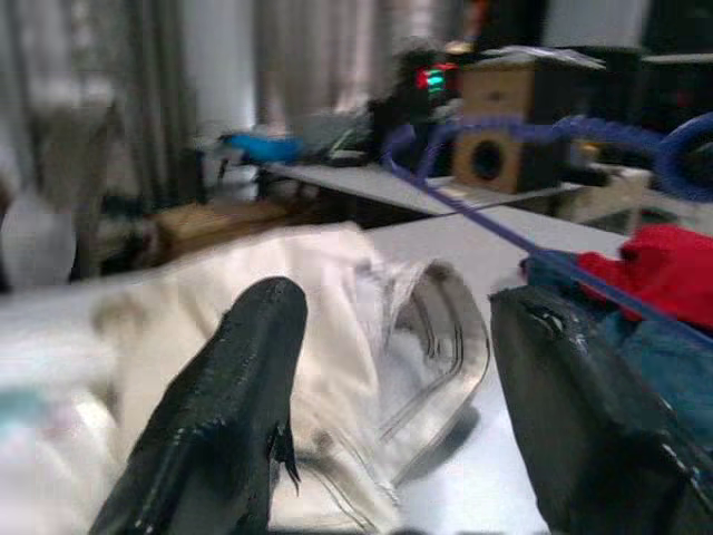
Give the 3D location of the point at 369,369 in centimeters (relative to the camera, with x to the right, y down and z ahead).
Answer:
(0.6, 6.5, 28.9)

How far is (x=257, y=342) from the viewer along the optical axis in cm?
7.3

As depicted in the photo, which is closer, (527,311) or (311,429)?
(527,311)

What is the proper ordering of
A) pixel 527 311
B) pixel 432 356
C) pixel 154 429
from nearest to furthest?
pixel 154 429
pixel 527 311
pixel 432 356

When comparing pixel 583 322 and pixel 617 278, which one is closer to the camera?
pixel 583 322

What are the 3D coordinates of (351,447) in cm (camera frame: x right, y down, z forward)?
(-0.4, 9.2, 23.0)

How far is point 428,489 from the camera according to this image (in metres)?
0.304

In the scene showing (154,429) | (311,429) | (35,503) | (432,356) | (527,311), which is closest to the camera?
(154,429)

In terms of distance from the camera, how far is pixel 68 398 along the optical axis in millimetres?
228

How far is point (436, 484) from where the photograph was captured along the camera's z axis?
0.308m

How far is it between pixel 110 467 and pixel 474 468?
0.766ft

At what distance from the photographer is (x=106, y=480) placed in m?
0.188

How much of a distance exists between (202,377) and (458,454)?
0.308 metres

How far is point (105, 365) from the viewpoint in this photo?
0.917 ft

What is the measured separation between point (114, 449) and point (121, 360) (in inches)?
3.37

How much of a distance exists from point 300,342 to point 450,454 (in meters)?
0.272

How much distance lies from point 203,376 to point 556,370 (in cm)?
5.4

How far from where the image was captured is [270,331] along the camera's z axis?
7.7cm

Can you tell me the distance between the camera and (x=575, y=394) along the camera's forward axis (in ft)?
0.217

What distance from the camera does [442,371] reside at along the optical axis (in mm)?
398

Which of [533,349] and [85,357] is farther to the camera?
[85,357]

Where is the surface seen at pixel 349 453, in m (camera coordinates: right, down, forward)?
(-0.005, 0.092, 0.224)

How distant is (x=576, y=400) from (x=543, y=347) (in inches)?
0.48
